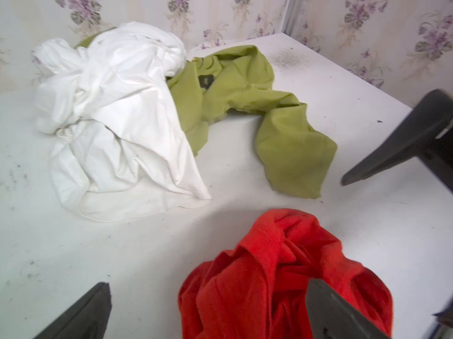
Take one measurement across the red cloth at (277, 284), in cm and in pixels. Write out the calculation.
Real span ≈ 20.1 cm
Edge pixels: (183, 284), (383, 284)
Span in pixels = 383 − 183 = 200 px
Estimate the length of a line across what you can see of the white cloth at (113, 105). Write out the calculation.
Real span ≈ 28.0 cm
Edge pixels: (101, 33), (133, 217)
Span in pixels = √((133 − 101)² + (217 − 33)²) = 187 px
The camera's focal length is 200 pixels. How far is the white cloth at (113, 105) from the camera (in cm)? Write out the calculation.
Distance = focal length × real span / span in pixels = 200 × 28.0 / 187 = 29.9 cm
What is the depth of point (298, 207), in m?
0.323
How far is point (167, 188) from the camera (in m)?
0.306
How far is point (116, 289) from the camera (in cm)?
24.1
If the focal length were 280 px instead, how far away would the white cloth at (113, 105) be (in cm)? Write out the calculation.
Distance = focal length × real span / span in pixels = 280 × 28.0 / 187 = 41.9 cm
